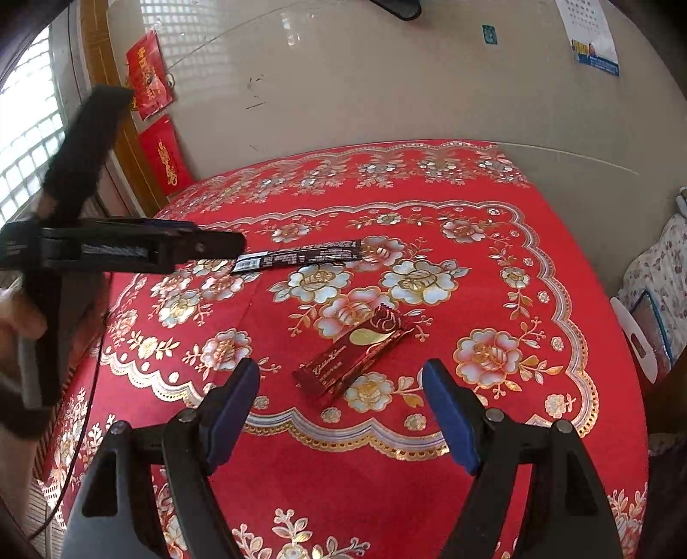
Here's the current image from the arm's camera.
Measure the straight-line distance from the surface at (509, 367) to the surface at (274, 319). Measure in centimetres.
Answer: Roughly 18.6 cm
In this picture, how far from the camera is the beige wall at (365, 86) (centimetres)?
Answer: Roughly 44.5 cm
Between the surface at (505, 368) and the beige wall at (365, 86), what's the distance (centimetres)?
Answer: Roughly 57.8 cm
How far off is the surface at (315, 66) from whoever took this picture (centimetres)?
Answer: Roughly 42.5 cm
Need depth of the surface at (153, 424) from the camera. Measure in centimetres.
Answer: Roughly 16.2 cm
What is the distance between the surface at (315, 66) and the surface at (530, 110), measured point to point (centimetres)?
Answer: Roughly 49.1 cm
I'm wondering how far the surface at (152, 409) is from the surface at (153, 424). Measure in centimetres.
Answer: Roughly 1.5 cm
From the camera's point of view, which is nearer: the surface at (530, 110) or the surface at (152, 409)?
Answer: The surface at (152, 409)
